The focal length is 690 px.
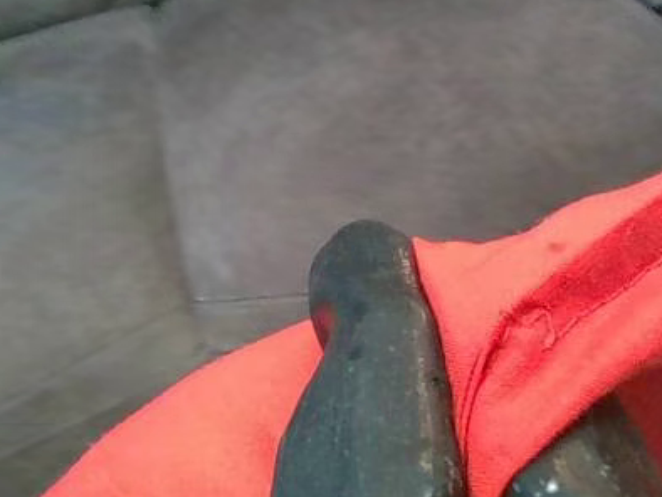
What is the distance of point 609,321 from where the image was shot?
0.06 metres

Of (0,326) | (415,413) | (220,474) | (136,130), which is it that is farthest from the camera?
(136,130)

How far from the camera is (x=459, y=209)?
0.52 metres

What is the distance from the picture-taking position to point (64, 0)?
0.82m

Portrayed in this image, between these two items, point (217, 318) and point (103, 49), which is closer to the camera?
point (217, 318)

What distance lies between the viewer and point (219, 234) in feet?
1.77

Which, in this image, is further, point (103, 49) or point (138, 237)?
point (103, 49)

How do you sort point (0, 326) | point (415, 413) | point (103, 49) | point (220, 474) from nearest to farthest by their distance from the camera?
point (415, 413), point (220, 474), point (0, 326), point (103, 49)

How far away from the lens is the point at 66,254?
0.54 meters

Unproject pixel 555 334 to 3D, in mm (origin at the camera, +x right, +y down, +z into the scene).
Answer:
(21, 8, 62)

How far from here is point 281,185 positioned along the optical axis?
1.784ft

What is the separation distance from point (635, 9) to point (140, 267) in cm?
48.3

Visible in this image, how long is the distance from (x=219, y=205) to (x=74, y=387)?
0.17 metres

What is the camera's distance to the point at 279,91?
59.9cm

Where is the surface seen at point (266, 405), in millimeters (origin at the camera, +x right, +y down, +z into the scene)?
(-9, 22, 97)

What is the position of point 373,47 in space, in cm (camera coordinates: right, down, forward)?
(3.9, -17.9, 60.7)

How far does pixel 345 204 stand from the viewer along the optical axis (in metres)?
0.53

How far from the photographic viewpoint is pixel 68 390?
517 mm

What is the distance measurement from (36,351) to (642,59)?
52.8 centimetres

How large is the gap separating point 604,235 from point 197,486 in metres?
0.06

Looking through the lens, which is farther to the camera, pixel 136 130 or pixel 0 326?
pixel 136 130

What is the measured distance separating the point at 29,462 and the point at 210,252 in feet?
0.68

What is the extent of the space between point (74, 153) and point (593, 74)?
17.41 inches
